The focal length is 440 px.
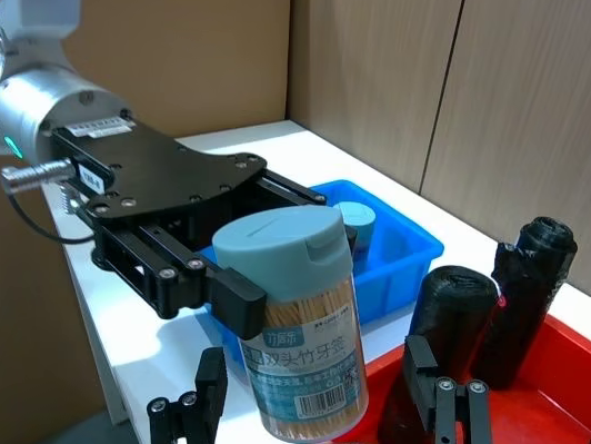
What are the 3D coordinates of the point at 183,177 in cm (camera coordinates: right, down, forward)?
(-4.9, -2.0, 19.4)

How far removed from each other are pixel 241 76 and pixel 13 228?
47.9 centimetres

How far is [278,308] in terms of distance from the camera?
0.144m

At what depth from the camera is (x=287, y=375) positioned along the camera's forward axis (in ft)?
0.499

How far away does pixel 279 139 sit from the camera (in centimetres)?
85.6

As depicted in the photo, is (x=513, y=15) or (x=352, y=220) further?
(x=513, y=15)

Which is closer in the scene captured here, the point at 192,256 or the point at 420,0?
the point at 192,256

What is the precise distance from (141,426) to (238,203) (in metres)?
0.236

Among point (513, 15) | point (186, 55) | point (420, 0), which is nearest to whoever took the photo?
point (513, 15)

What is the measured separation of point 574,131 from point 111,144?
49.1 centimetres

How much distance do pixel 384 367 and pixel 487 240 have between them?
356 mm

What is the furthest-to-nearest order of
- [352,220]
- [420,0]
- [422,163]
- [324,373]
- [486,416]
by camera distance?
1. [422,163]
2. [420,0]
3. [352,220]
4. [324,373]
5. [486,416]

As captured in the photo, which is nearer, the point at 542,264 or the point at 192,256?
the point at 192,256

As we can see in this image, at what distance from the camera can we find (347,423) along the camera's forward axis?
0.162 metres

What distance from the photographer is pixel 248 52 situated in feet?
2.715

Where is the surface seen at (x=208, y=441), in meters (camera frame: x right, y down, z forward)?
(-0.025, 0.064, 0.129)

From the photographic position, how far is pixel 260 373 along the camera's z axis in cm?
15.7

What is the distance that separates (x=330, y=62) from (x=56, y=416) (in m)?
0.952

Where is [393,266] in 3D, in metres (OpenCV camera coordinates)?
(0.095, 0.043, 0.421)

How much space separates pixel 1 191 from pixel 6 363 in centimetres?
36.2

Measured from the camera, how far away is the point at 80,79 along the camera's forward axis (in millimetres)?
236

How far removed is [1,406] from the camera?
0.882 metres

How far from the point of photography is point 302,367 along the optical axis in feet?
0.493
